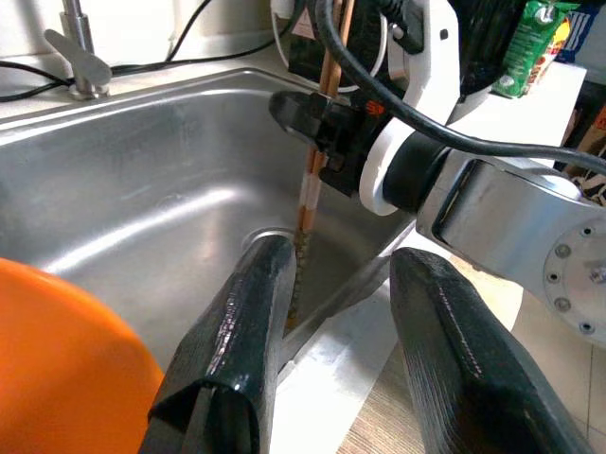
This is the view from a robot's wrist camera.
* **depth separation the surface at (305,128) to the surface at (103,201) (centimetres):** 27.2
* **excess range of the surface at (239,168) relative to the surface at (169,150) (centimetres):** 9.8
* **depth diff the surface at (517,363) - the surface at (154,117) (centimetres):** -45.2
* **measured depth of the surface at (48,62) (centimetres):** 46.8
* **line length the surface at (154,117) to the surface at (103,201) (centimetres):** 13.0
